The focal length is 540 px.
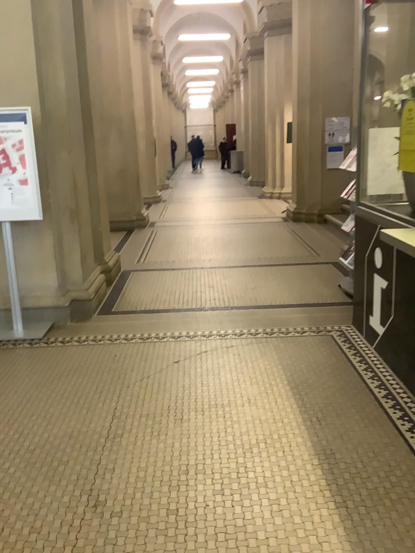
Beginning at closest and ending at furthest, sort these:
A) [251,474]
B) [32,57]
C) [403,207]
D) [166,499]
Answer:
[166,499]
[251,474]
[403,207]
[32,57]

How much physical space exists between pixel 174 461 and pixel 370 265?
2057mm

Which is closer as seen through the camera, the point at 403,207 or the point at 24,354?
the point at 403,207

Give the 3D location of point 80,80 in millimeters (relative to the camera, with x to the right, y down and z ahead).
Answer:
(-1097, -1696, 4614)

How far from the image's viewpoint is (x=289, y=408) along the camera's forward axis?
3.15m

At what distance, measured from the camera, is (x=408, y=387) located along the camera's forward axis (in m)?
3.24

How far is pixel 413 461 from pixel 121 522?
1.37 m

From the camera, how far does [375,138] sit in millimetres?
4044

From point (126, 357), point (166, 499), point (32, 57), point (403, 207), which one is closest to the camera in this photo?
point (166, 499)

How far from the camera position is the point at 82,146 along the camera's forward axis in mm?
4801

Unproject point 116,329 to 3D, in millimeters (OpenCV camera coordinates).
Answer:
(-755, 436, 4501)

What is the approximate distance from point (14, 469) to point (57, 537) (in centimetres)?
58

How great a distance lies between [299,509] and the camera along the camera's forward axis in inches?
90.3

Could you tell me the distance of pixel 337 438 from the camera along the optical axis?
2.81m

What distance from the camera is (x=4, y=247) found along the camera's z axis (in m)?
4.37

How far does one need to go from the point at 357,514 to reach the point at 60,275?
3.44m

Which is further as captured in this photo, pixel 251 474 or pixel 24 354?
pixel 24 354

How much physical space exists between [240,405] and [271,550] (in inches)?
45.3

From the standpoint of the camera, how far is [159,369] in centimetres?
373

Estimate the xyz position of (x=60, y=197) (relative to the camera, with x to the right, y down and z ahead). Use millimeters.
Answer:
(-1292, -696, 4726)

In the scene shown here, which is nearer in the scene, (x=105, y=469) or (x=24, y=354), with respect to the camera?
(x=105, y=469)

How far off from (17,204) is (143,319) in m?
1.41

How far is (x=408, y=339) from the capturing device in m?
3.28
